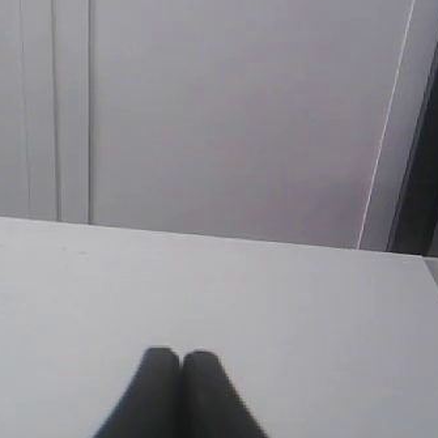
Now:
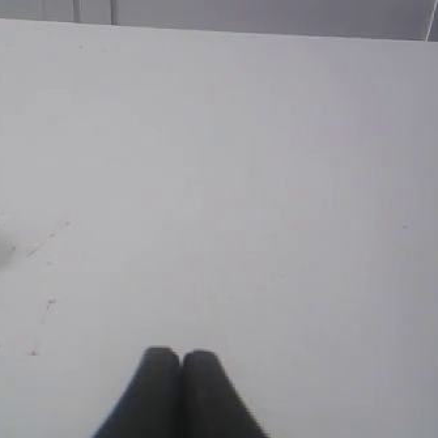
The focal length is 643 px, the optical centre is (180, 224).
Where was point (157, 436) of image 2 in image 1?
on the gripper
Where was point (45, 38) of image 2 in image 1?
[33, 240]
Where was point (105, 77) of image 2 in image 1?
[84, 283]
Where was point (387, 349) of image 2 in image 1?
out of view
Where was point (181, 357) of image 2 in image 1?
on the gripper
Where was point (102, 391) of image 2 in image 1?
out of view
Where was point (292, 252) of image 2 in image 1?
out of view
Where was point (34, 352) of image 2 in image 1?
out of view
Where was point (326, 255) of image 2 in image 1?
out of view
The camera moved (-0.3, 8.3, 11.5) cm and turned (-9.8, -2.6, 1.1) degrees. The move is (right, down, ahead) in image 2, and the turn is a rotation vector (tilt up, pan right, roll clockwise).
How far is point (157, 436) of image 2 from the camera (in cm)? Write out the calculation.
Same point in image 1: it moves with the camera, so can't triangulate
Depth by eye ~ 8.4 cm
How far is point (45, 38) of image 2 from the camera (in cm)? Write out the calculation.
Same point in image 1: (33, 240)
Lens distortion: small
With the camera's turn undone = (33, 240) rotated by (9.8, 2.6, -1.1) degrees = (61, 132)
Shift in y = 132 - 38 = 94 px
Pixels from centre = 132 - 224 = -92 px
Depth = (focal length * move down - pixels from centre * move ahead) / shift = (643 * 8.3 - (-92) * 11.5) / 94 = (5336.9 - (-1058)) / 94 = 6394.9 / 94 = 68.0 cm
